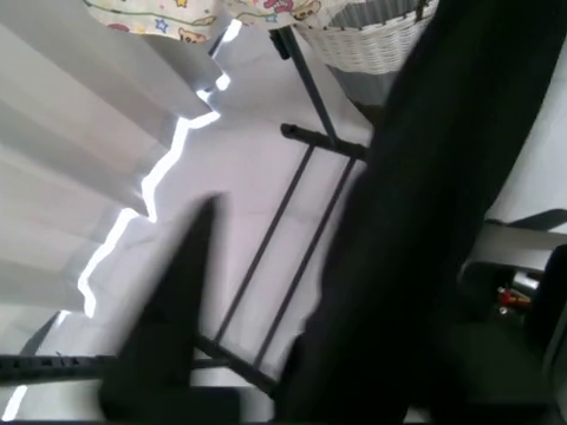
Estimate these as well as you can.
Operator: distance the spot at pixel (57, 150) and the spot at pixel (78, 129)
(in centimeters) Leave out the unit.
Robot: 10.0
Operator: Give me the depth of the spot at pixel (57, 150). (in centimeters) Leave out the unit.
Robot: 115.8
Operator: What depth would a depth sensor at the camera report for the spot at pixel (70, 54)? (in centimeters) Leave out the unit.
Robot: 107.8
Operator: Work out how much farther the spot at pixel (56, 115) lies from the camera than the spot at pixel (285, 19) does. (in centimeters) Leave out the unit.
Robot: 40.9
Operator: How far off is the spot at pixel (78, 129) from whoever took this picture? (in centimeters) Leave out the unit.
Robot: 120.6
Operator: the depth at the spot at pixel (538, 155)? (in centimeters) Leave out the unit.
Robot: 104.2
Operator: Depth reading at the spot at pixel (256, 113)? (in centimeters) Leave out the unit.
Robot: 141.9
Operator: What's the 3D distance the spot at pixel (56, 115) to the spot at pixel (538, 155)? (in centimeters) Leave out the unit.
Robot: 137.0
